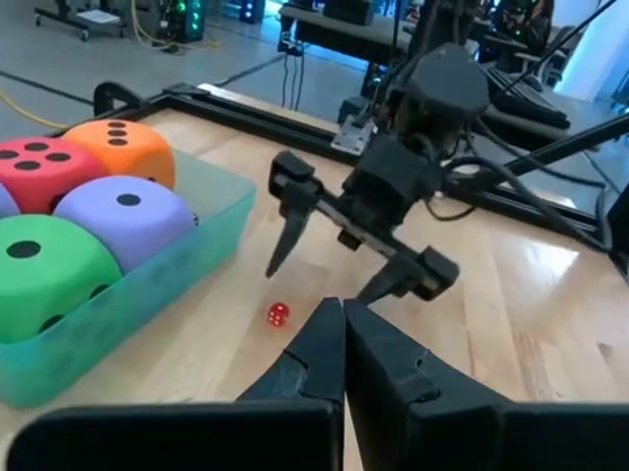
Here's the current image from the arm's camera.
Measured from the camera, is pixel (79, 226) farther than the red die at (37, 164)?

no

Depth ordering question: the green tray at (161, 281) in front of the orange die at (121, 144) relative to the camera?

yes

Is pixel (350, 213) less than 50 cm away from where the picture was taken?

yes

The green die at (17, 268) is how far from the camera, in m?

0.227 m

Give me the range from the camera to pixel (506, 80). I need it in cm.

109.7 cm

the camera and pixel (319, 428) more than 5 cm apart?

no

